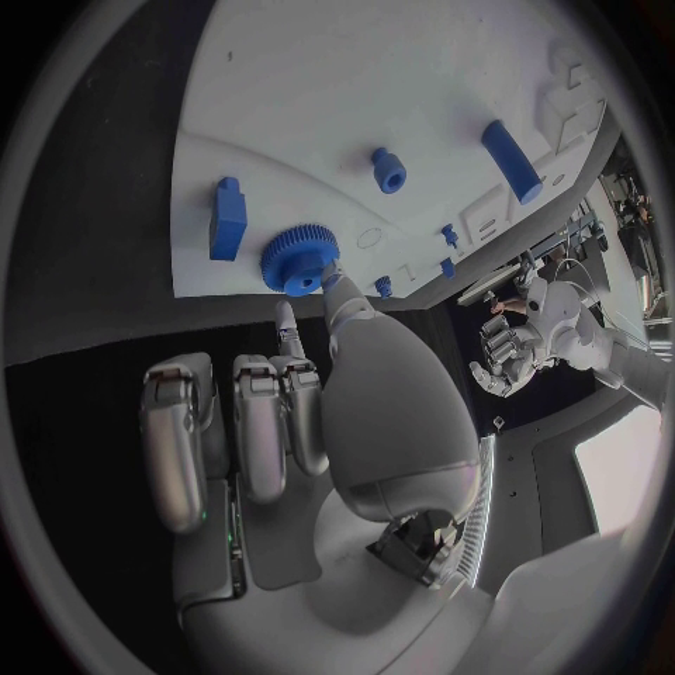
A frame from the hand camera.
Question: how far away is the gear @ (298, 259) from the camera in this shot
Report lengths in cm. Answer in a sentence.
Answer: The gear @ (298, 259) sits about 12.0 cm away.

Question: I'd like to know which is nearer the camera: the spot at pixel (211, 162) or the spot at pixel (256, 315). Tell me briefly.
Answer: The spot at pixel (211, 162), by the look of it.

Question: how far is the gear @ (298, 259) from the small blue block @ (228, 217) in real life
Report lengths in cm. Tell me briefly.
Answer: Straight line: 6.2 cm.

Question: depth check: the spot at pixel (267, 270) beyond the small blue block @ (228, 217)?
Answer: Yes

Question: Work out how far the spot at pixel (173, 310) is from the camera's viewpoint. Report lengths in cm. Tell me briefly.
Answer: Roughly 13.3 cm.

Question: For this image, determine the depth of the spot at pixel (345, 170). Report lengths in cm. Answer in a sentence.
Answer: That's 7.3 cm.

